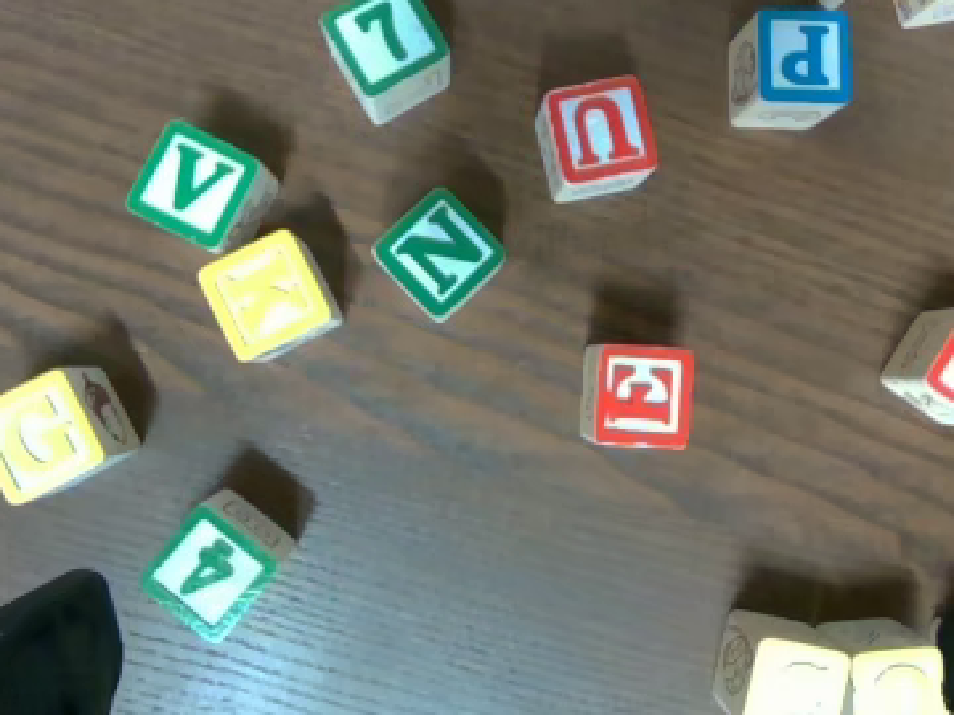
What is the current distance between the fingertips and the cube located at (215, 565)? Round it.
7 inches
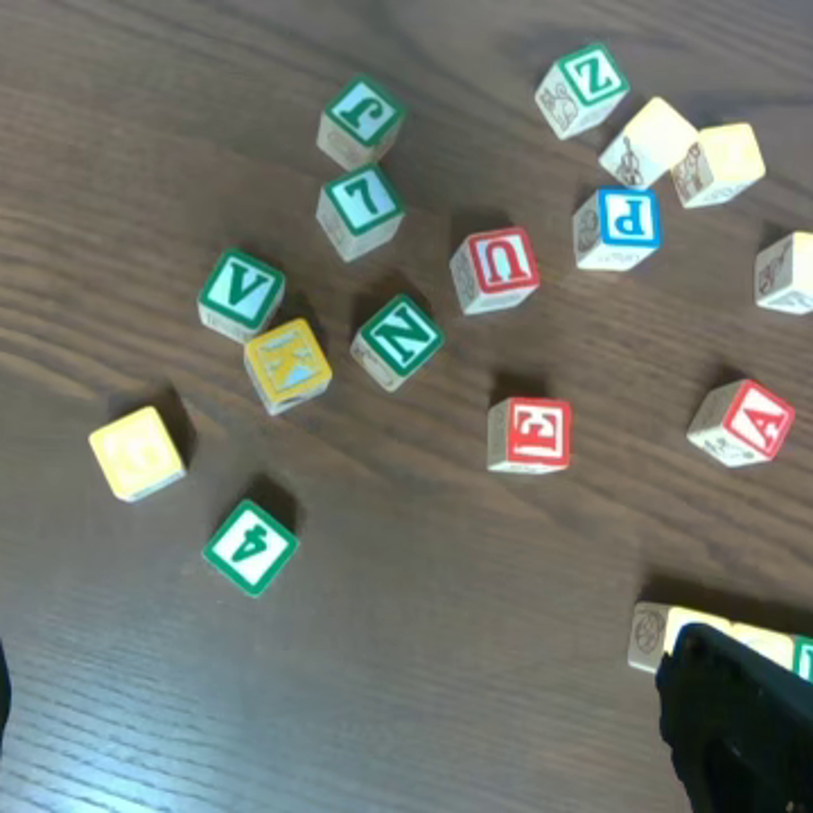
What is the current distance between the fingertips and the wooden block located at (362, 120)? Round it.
12 inches
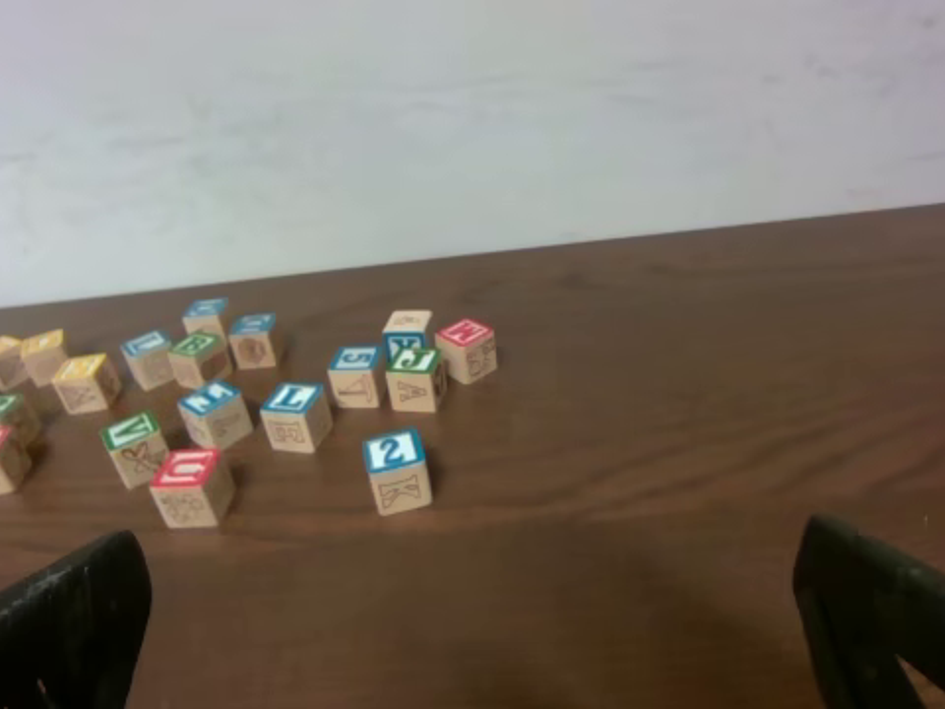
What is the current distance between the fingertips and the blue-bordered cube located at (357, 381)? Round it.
13 inches
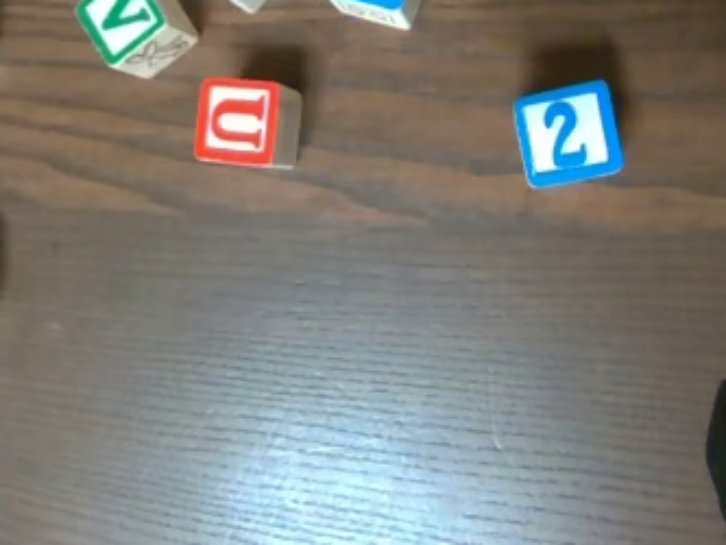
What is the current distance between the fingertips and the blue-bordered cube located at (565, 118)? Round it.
6 inches
